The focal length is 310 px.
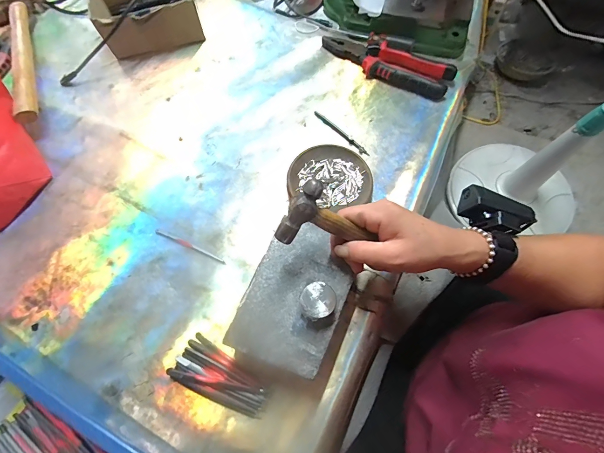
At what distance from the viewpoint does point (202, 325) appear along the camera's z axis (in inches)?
14.42

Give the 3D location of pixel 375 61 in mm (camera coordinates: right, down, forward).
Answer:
(116, -260, 484)

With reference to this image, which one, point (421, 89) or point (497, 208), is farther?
point (421, 89)

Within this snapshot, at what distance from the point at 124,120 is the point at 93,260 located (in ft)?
0.73

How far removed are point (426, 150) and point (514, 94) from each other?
3.432ft

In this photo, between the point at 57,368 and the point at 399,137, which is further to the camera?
the point at 399,137

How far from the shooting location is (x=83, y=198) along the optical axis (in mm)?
428

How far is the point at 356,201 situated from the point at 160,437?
1.155ft

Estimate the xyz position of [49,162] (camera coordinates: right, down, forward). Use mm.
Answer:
(-369, -93, 449)

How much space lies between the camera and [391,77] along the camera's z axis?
0.48m

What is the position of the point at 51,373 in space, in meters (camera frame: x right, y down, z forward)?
(-0.283, 0.167, 0.348)

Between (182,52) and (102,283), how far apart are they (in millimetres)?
403

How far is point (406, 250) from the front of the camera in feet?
0.91

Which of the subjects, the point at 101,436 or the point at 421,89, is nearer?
the point at 101,436

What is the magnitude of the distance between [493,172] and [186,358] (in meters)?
1.03

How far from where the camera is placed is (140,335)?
362 millimetres

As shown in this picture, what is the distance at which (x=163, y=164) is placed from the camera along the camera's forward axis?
1.451ft

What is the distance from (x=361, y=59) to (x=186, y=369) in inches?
20.04

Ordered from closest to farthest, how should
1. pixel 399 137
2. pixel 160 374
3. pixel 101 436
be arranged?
pixel 101 436, pixel 160 374, pixel 399 137

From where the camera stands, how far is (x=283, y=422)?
329 mm

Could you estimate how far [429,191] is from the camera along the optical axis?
433 mm

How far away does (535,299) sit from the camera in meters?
0.33

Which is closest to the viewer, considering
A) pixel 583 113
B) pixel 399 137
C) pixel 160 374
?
pixel 160 374
